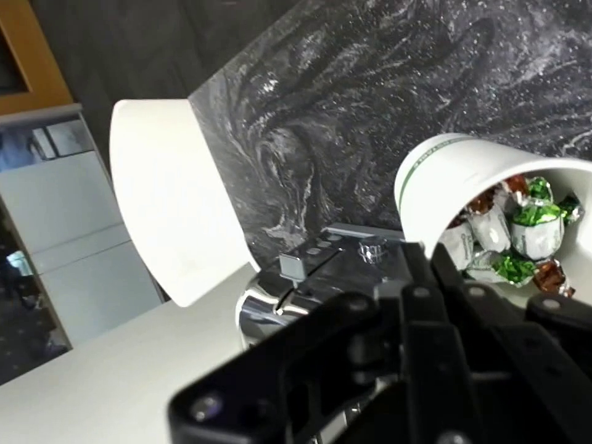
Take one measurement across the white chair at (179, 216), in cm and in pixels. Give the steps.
Real span ≈ 42.4 cm
Opposite edges: (130, 100), (210, 290)
Span in pixels = sqrt((210 - 130)^2 + (290 - 100)^2) = 206 px
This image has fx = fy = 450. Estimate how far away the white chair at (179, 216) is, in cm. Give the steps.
Depth = focal length * real span / span in pixels = 450 * 42.4 / 206 = 92.6 cm
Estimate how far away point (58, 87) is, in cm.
320.2
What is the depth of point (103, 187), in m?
3.208
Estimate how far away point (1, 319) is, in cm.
311.2
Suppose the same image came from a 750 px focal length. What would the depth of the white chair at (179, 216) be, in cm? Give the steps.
Depth = focal length * real span / span in pixels = 750 * 42.4 / 206 = 154.4 cm
